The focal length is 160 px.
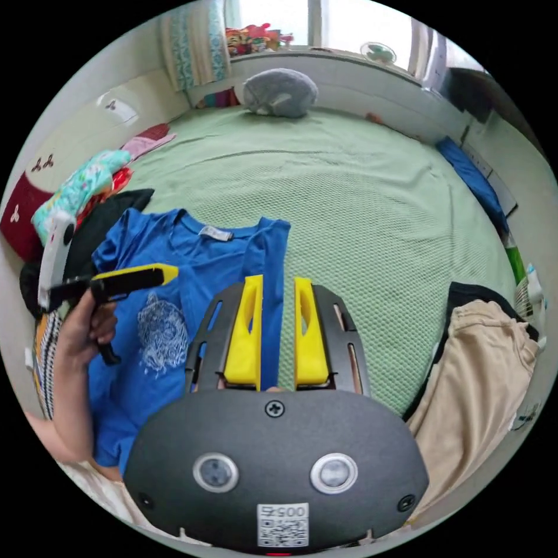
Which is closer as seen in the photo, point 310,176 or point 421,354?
point 421,354

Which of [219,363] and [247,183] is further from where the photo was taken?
[247,183]

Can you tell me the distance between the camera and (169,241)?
264mm

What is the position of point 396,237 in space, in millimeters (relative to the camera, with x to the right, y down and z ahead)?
(206, -74, 241)

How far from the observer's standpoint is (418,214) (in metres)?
0.268

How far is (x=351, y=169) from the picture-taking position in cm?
33.8

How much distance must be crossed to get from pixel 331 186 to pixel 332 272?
0.670 feet

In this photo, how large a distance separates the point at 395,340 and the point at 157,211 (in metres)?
0.526

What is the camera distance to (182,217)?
28.3 cm

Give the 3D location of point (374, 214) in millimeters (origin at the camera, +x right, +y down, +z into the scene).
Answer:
(180, -122, 265)

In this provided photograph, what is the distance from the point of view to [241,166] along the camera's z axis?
359mm

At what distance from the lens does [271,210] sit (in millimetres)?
282

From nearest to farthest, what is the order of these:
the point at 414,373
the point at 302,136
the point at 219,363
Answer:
the point at 219,363 → the point at 414,373 → the point at 302,136

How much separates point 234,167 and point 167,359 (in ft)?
1.446

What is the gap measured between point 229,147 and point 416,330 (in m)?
0.657

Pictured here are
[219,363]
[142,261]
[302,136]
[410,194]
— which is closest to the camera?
[219,363]

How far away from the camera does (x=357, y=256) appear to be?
0.230 metres

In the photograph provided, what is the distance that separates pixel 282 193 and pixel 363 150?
15.43 inches

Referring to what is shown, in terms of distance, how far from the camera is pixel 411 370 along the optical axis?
0.507 ft

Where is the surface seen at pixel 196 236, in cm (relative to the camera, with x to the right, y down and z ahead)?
(-14.6, -7.6, 26.5)

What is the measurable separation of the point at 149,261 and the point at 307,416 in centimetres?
33.6

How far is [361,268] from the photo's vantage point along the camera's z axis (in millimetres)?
220

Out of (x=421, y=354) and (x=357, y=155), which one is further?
(x=357, y=155)
